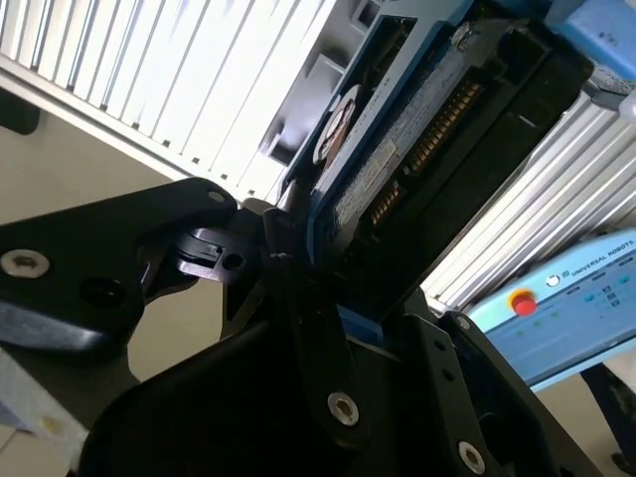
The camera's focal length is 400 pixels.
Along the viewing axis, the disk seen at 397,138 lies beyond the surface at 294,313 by 1.0 inches.
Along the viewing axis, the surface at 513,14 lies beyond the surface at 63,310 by 1.2 inches.
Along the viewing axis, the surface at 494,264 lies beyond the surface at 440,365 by 18.5 inches.
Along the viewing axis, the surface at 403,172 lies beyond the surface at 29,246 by 1.3 inches.
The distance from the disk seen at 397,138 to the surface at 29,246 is 3.5 inches.
